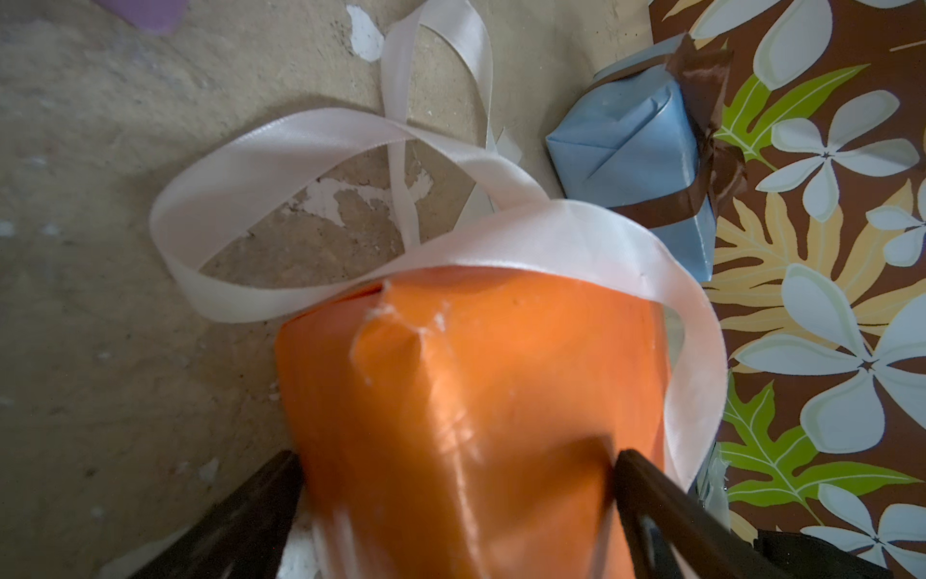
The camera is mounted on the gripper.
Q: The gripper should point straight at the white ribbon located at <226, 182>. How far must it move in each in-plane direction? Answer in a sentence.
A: Move the gripper 71 millimeters to the left and 70 millimeters up.
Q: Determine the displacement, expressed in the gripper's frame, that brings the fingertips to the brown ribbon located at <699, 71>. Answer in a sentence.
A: The hand-frame displacement from the fingertips to the brown ribbon located at <699, 71> is 137 millimeters to the right, 107 millimeters up and 155 millimeters forward.
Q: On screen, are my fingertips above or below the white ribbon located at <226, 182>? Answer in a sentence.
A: In the 2D image, the fingertips are below the white ribbon located at <226, 182>.
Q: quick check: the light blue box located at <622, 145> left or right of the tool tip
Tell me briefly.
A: The light blue box? right.
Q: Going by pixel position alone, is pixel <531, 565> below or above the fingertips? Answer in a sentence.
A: Pixel <531, 565> appears below the fingertips in the shot.
